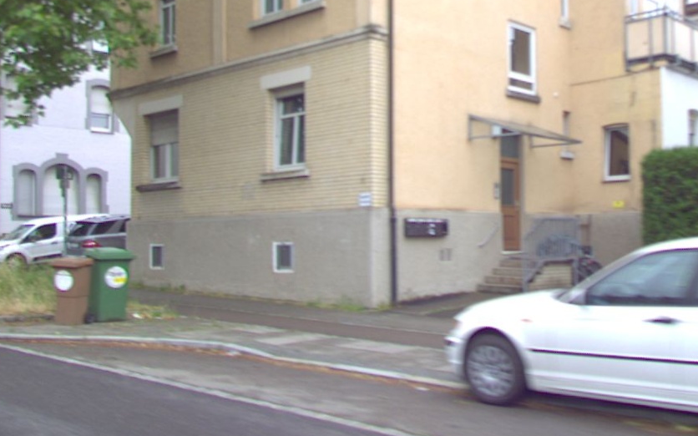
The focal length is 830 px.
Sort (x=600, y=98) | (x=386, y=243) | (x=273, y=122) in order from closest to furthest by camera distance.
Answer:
(x=386, y=243), (x=273, y=122), (x=600, y=98)

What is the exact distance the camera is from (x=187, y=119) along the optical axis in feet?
66.6

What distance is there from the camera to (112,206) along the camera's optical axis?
1426 inches

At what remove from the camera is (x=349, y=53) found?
16.3m

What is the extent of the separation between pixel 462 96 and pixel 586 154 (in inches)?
177

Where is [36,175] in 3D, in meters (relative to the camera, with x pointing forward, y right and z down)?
(34.09, -12.19, -1.62)

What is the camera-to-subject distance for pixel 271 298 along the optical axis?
17.7m

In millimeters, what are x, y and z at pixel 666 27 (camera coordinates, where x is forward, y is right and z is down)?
(18806, 7438, -4336)

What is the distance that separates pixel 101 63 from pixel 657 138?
40.6ft

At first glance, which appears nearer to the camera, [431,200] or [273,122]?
[431,200]

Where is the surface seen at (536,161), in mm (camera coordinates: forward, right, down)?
(19557, 4499, -1308)

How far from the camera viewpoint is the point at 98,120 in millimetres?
40698

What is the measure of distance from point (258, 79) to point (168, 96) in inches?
139

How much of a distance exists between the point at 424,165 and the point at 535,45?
5.18 meters

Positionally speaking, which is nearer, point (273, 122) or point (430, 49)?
point (430, 49)

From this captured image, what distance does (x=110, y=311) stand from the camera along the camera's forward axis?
12.5 m

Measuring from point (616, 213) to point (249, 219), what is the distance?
8728 millimetres

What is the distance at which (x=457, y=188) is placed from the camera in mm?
17486

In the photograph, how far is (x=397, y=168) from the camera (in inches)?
638

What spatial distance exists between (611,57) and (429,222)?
23.1ft

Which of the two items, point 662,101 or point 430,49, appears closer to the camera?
point 430,49

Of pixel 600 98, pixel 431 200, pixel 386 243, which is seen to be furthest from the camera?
pixel 600 98

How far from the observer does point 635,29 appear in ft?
63.5
